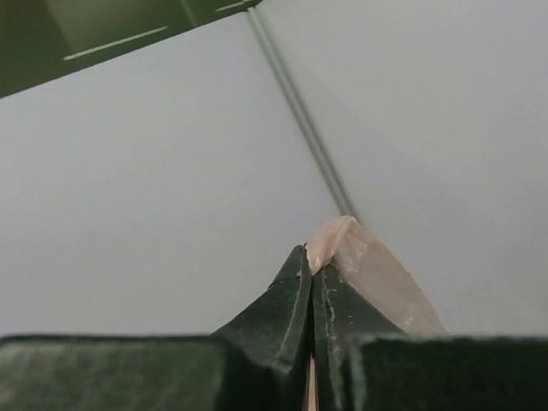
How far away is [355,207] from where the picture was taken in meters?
1.10

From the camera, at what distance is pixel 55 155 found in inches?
32.80

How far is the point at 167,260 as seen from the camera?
2.977 feet

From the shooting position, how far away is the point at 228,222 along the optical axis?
3.193 ft

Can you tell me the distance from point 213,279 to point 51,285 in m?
0.29

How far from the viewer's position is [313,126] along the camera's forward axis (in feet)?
3.53

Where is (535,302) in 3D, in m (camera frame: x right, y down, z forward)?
(0.488, 0.181, 0.820)

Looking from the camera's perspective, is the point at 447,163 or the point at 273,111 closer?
the point at 447,163

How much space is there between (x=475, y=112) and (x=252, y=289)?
0.56 metres

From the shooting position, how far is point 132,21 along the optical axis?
238.0 cm

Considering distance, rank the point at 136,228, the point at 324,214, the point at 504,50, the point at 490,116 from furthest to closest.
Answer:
the point at 324,214
the point at 136,228
the point at 490,116
the point at 504,50

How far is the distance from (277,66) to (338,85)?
17.0 centimetres

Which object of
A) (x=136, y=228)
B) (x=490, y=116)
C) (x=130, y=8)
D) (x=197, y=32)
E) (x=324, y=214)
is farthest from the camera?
(x=130, y=8)

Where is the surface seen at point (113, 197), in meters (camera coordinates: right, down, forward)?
(-0.289, -0.015, 0.871)

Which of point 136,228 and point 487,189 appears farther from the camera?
point 136,228

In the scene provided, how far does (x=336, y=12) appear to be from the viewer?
2.853ft

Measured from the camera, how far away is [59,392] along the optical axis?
1.31 inches

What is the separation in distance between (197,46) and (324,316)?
0.97 meters

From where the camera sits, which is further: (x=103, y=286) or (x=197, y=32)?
(x=197, y=32)

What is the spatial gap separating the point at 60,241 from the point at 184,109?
33.8 cm

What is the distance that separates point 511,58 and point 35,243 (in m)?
0.81

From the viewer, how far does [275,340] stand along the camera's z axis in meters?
0.08

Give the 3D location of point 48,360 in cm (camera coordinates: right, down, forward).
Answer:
(-1.6, 1.1, 3.5)
